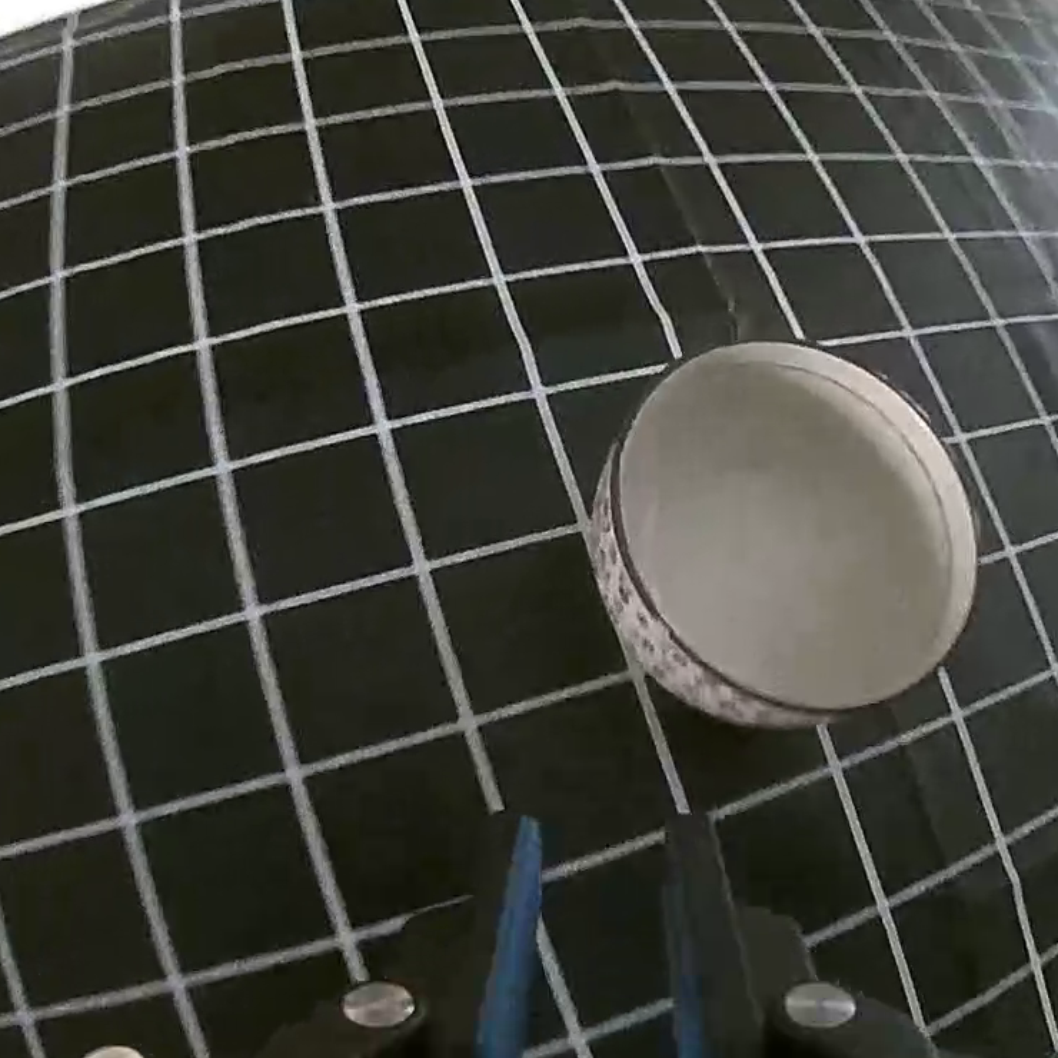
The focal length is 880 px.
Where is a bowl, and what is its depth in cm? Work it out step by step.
Location: (782, 535)
Endpoints: (718, 348), (840, 713)
Size in the image = sqrt((840 - 718)^2 + (713 - 348)^2) = 385 px
Real size ≈ 9.8 cm
Distance = focal length * real size / size in the image = 880 * 9.8 / 385 = 22.4 cm
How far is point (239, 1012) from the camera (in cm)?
19.7
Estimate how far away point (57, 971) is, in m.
0.19
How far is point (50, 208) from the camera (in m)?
0.25
